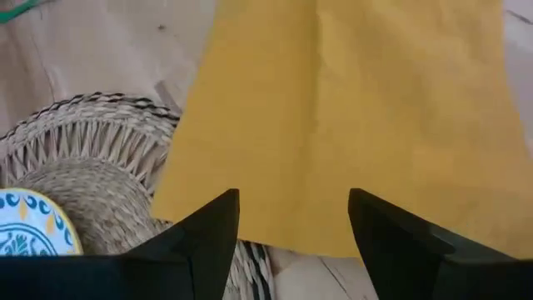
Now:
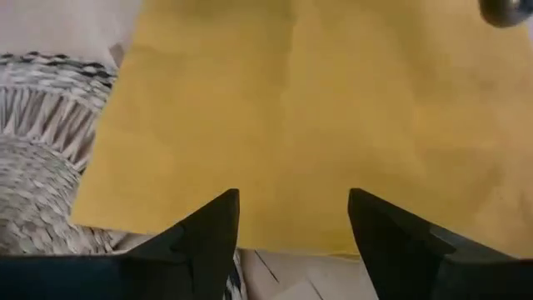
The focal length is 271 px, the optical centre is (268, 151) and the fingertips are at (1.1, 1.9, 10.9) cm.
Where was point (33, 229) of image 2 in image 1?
[111, 226]
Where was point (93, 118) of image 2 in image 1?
[147, 141]
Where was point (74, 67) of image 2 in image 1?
[129, 102]
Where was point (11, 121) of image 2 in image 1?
[85, 145]
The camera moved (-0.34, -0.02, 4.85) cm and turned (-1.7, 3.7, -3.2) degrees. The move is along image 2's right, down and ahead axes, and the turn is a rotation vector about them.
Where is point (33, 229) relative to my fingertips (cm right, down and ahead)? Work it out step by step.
Match in image 1: (111, 226)
Lens distortion: small
Corrected for the turn = (111, 226) rotated by (1.7, -3.7, 3.2) degrees = (84, 211)
Disparity in x = 84 - 33 = 51 px
Pixels from centre = 84 - 268 = -184 px
Depth = (focal length · move right - pixels from centre · move ahead) / disparity = (271 · (-0.34) - (-184) · 4.85) / 51 = (-92.14 - (-892.4)) / 51 = 800.26 / 51 = 15.7 cm
Right of the camera ≈ -13.8 cm
Down from the camera ≈ 4.6 cm
From the fingertips = (right, down, depth) - fingertips = (-13.8, 4.6, 15.7) - (1.1, 1.9, 10.9) = (-14.9, 2.7, 4.8) cm
Between the fingers? no
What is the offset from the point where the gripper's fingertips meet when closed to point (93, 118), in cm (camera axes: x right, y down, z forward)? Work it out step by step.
Match in image 1: (147, 141)
Lens distortion: small
Corrected for the turn = (147, 141) rotated by (1.7, -3.7, 3.2) degrees = (126, 125)
Disparity in x = 126 - 93 = 33 px
Pixels from centre = 126 - 268 = -142 px
Depth = (focal length · move right - pixels from centre · move ahead) / disparity = (271 · (-0.34) - (-142) · 4.85) / 33 = (-92.14 - (-688.7)) / 33 = 596.56 / 33 = 18.1 cm
Right of the camera = (x - centre x) · depth / focal length = (93 - 268) · 18.1 / 271 = -11.7 cm
Down from the camera = (y - centre y) · depth / focal length = (118 - 151) · 18.1 / 271 = -2.2 cm
From the fingertips = (right, down, depth) - fingertips = (-11.7, -2.2, 18.1) - (1.1, 1.9, 10.9) = (-12.8, -4.1, 7.2) cm
Between the fingers? no
